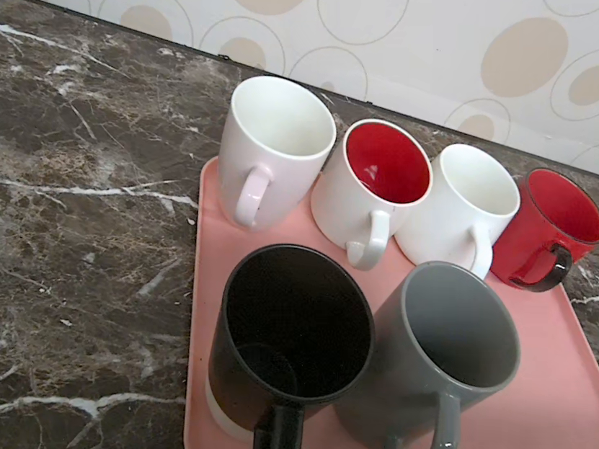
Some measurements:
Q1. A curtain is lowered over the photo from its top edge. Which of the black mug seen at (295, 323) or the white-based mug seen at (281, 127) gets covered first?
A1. the white-based mug

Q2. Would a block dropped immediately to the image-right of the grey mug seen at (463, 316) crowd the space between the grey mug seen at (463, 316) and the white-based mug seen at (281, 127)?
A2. no

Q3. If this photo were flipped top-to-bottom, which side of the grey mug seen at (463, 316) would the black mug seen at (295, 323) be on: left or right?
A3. left

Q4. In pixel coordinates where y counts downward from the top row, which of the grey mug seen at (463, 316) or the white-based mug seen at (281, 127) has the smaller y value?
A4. the white-based mug

